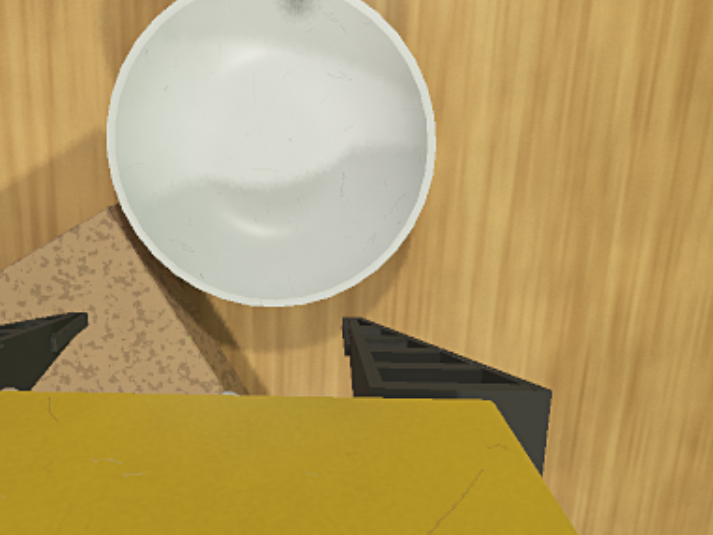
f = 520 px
Seen from the camera, pixel column 313, row 354 lies at a depth of 24.8 cm.
The bowl at column 270, row 139 sits 21.7 cm from the camera.
Looking through the camera, pixel column 322, row 130 is about 21.8 cm away.
A straight line from pixel column 83, row 214 to the bowl at column 270, row 139 would be 9.2 cm long.
From the lens, pixel column 502, row 109 is about 22.6 cm away.
Pixel column 87, row 307 appears at a camera distance of 20.9 cm.
The camera sees pixel column 105, row 66 at a depth of 20.8 cm.
